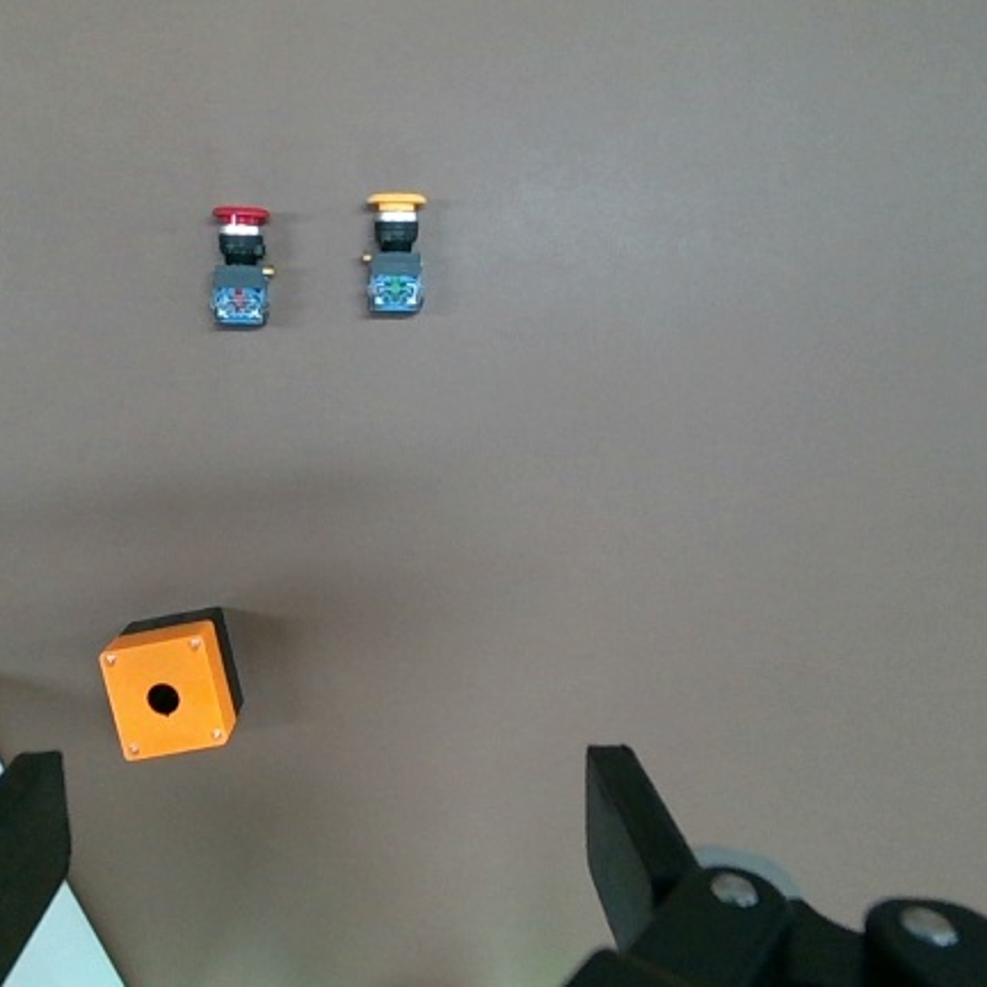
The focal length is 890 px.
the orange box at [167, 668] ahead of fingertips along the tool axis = 40.6 cm
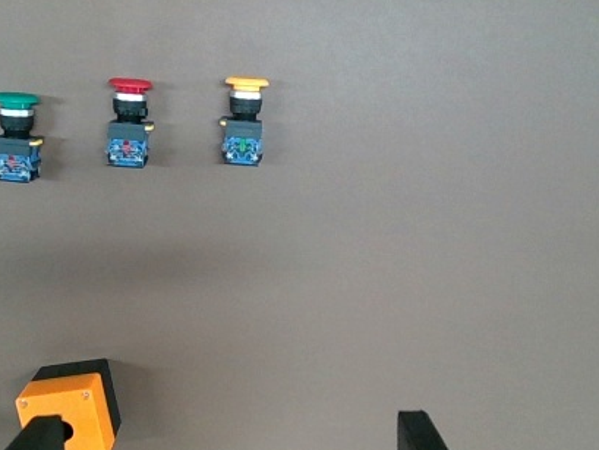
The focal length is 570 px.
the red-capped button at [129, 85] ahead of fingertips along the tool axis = 34.8 cm
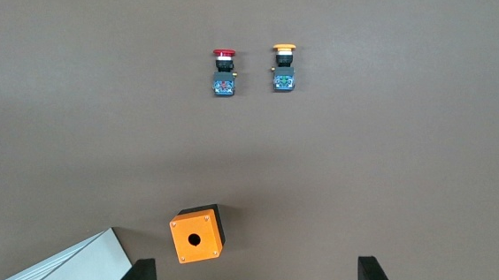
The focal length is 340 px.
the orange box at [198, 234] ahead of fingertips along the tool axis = 40.5 cm
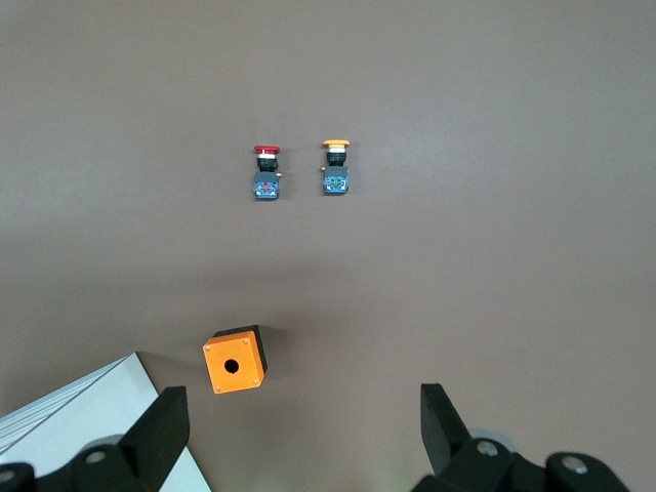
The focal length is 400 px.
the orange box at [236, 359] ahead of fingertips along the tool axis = 40.5 cm
